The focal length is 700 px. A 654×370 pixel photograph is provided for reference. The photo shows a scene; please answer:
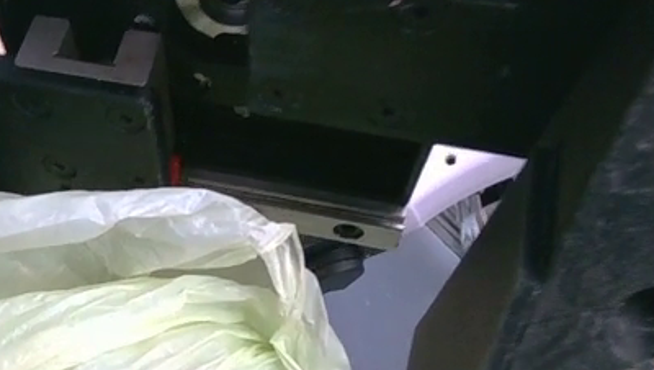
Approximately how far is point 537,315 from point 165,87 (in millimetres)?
68

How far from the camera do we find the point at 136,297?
92 mm

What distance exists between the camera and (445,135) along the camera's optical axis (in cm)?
10.2

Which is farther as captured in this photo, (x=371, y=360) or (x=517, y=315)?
(x=371, y=360)

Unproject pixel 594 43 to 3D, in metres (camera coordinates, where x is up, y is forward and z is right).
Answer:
(0.015, 0.086, 0.029)

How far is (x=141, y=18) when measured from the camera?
0.354 ft

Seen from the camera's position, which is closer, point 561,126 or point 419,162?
point 561,126

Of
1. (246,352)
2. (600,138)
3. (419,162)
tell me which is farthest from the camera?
(419,162)

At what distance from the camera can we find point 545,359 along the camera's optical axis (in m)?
0.080

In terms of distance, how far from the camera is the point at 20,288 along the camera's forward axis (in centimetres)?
9.2

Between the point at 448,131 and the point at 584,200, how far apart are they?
0.033 metres

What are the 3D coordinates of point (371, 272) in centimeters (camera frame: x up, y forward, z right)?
(-8.7, 69.7, 4.2)

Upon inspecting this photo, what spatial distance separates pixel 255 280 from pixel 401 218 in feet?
0.140

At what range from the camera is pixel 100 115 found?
0.107 meters

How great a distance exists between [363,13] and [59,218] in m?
0.046

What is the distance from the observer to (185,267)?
9.9 cm

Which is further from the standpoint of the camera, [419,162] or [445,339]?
[419,162]

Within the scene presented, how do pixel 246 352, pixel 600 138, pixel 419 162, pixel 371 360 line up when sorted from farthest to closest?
pixel 371 360
pixel 419 162
pixel 246 352
pixel 600 138

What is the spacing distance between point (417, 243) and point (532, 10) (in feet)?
2.473

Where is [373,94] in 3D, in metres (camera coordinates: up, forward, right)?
(0.012, 0.096, 0.006)

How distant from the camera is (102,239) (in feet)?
0.305

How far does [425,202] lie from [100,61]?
0.284 meters

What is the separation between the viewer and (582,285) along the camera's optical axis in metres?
0.076
